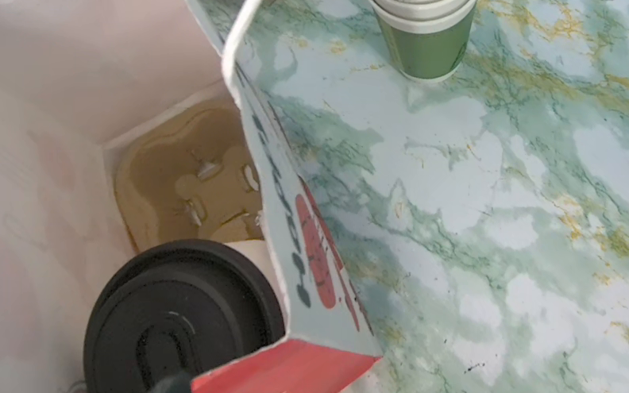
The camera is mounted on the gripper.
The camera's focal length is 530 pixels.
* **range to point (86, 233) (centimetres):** 34.2
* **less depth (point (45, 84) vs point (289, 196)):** point (289, 196)
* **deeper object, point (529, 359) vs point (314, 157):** point (314, 157)
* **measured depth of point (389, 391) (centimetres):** 38.0
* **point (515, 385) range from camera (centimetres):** 36.2
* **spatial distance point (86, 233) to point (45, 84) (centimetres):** 8.1
